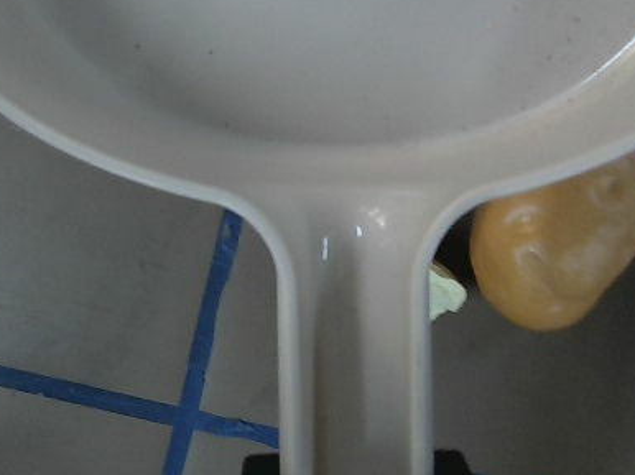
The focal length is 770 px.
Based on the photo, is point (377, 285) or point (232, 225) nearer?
point (377, 285)

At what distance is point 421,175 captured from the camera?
167mm

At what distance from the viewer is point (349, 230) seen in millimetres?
151

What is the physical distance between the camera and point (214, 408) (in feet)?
1.219

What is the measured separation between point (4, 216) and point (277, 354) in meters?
0.146

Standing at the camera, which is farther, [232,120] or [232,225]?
[232,225]

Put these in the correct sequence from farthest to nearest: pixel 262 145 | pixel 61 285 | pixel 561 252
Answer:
pixel 61 285 → pixel 561 252 → pixel 262 145

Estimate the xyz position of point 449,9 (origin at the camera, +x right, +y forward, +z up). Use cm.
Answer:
(3.4, 19.8, 5.9)

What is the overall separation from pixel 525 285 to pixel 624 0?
15.2cm

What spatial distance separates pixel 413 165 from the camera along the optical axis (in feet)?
0.571

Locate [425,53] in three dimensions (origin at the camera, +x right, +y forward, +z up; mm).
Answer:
(28, 196, 47)

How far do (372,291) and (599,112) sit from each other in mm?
69

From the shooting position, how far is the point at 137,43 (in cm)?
19.6

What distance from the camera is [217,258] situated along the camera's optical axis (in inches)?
14.38

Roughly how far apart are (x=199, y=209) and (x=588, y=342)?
0.648 feet

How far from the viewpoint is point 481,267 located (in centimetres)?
32.2

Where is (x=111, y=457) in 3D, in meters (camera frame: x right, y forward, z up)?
(-0.101, 0.372, -0.108)

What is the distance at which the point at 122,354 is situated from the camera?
36.8 cm

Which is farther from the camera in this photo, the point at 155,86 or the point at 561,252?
the point at 561,252

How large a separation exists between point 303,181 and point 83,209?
22.4cm

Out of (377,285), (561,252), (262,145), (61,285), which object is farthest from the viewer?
(61,285)

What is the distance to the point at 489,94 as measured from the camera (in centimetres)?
19.0
